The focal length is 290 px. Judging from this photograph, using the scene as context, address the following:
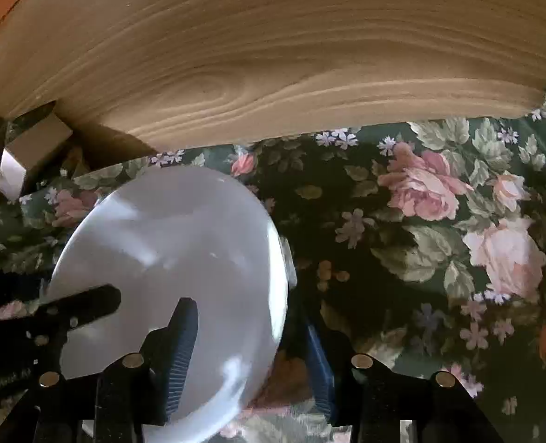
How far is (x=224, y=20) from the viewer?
0.14 metres

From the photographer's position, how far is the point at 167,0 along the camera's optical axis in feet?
0.42

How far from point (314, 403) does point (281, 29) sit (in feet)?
0.66

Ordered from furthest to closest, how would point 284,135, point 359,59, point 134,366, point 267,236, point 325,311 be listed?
point 284,135 → point 359,59 → point 325,311 → point 267,236 → point 134,366

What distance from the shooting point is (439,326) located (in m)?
0.11

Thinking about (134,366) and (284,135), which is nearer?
(134,366)

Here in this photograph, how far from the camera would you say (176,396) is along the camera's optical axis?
7.2 cm

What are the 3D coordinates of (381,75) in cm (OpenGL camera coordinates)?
(7.3, 9.6, -16.2)

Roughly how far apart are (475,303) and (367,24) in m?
0.16

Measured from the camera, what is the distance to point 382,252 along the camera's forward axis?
147mm

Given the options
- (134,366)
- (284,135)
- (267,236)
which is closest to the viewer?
(134,366)

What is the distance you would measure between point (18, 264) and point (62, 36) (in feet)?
0.80

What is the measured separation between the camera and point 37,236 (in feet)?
0.65

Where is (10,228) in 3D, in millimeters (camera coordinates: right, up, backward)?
(-229, -2, -174)

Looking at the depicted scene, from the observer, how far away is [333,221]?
0.552 feet

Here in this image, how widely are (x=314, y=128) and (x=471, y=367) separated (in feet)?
0.60

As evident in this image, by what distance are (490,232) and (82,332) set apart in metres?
0.25

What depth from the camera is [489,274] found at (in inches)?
4.70

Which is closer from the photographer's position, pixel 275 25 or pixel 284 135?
pixel 275 25

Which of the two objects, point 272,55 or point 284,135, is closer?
point 272,55

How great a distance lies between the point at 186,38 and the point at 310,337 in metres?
0.18

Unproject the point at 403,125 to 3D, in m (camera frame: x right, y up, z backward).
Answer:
(0.096, 0.070, -0.186)

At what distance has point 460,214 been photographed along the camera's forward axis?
147mm
